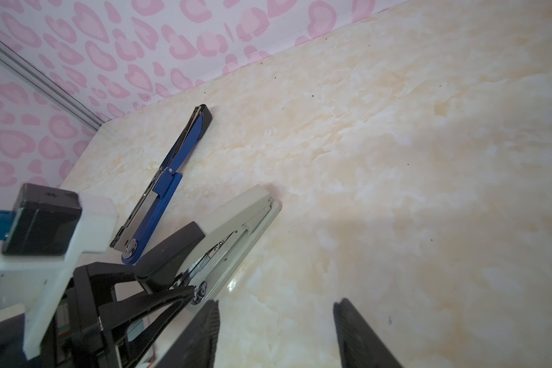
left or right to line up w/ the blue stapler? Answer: Left.
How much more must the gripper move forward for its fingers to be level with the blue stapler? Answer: About 0.202 metres.
